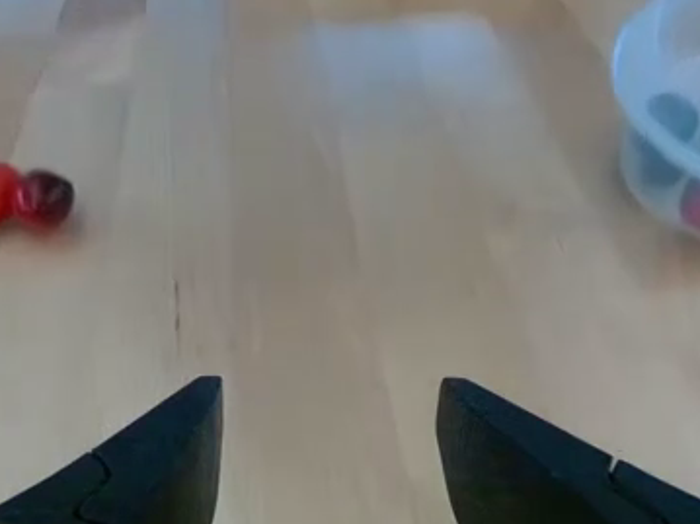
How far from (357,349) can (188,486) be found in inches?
5.05

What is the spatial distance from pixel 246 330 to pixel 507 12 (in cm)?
25.4

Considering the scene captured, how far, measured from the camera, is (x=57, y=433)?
172 millimetres

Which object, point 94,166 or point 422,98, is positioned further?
point 422,98

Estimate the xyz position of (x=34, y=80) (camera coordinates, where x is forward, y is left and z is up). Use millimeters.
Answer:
(292, 152, 88)

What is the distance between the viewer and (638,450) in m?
0.188

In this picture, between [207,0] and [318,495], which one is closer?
[318,495]

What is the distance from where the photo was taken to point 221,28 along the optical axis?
0.335 m

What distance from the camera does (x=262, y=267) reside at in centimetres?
22.3

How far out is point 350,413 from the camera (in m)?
0.187

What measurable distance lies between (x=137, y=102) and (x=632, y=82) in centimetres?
20.4

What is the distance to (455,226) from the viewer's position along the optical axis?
24.6 centimetres

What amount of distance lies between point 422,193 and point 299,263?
62mm

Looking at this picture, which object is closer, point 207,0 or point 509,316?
point 509,316

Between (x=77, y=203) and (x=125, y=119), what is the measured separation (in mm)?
56

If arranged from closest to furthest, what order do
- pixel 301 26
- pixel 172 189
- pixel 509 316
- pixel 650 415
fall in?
pixel 650 415
pixel 509 316
pixel 172 189
pixel 301 26

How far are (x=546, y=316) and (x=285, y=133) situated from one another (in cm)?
13.3

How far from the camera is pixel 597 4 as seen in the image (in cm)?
37.7

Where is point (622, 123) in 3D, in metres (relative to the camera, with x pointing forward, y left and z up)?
(0.299, -0.120, 0.061)

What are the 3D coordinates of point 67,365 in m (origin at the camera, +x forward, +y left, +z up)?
(0.189, 0.089, -0.032)

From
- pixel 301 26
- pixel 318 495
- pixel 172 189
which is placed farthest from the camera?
pixel 301 26

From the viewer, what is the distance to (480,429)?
0.088 meters

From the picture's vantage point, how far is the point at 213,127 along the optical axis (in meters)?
0.277
